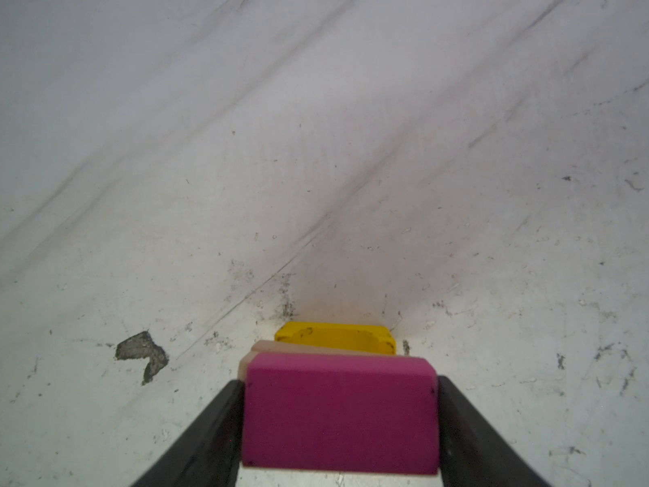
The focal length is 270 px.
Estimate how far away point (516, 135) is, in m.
0.17
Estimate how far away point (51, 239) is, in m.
0.17
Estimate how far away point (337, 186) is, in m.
0.17
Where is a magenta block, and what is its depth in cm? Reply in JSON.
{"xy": [341, 413], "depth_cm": 8.3}
